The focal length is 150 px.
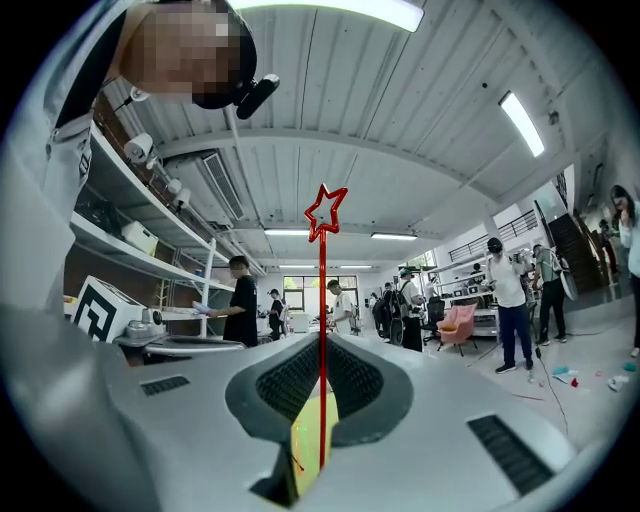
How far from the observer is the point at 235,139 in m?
1.250

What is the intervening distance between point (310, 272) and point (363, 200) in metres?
3.109

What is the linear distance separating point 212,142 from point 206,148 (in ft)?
0.408

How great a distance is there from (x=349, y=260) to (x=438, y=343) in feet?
12.161

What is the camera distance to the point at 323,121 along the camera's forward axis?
136.3cm

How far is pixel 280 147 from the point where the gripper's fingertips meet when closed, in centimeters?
216.0

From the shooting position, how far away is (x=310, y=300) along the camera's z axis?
4.884 m

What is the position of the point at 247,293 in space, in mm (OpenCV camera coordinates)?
(-772, 388, 1446)

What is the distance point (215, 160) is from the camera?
1426mm

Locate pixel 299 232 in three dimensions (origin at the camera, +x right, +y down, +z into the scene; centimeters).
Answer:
(-45.3, -46.8, 296.5)

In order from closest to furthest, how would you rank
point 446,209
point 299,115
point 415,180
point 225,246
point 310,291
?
point 299,115, point 415,180, point 446,209, point 225,246, point 310,291

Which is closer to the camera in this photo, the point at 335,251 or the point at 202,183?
the point at 202,183

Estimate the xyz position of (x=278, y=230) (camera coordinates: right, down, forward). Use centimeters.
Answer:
(-85.1, -49.6, 285.4)

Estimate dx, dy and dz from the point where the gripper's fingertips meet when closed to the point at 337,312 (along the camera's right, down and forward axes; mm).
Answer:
(235, 795, 2073)

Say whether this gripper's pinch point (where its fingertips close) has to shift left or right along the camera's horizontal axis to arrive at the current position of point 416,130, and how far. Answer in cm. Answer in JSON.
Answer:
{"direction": "right", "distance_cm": 116.4}

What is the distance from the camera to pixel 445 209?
109.65 inches

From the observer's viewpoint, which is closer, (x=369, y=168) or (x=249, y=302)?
(x=249, y=302)

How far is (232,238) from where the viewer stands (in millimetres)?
3094

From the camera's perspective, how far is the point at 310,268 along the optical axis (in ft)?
16.864

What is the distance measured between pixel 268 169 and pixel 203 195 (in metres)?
1.055

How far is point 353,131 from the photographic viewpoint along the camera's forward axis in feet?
4.842

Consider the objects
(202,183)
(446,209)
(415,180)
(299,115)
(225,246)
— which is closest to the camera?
(299,115)

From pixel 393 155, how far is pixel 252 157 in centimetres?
183.4

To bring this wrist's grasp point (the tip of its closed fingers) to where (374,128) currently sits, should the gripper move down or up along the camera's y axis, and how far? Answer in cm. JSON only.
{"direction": "up", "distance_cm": 155.7}

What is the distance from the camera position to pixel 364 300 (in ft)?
17.353

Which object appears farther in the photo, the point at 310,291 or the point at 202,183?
the point at 310,291

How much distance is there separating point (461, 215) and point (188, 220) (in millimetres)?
5794
